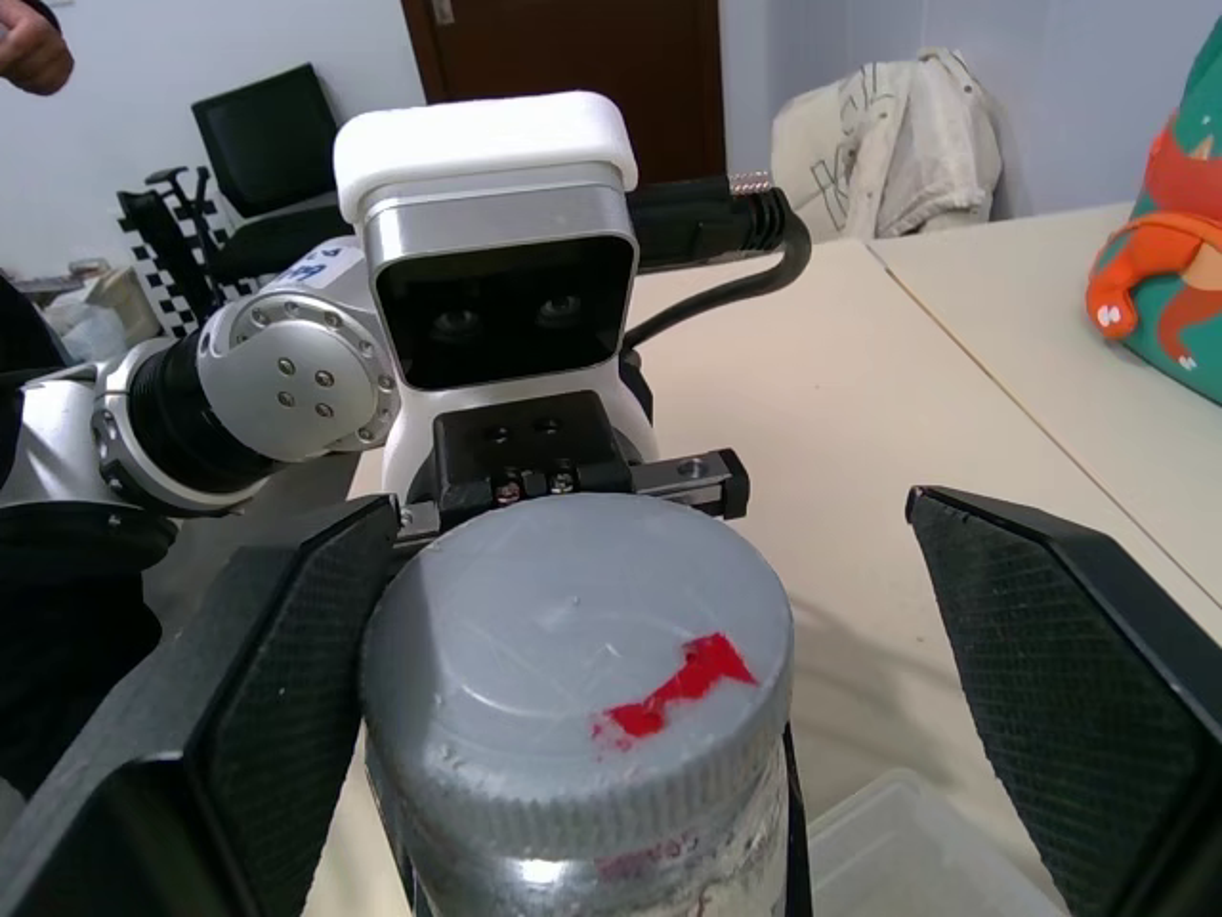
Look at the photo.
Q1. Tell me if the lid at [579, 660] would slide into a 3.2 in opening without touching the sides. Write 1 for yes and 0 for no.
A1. 1

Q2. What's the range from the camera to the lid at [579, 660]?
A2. 7.6 cm

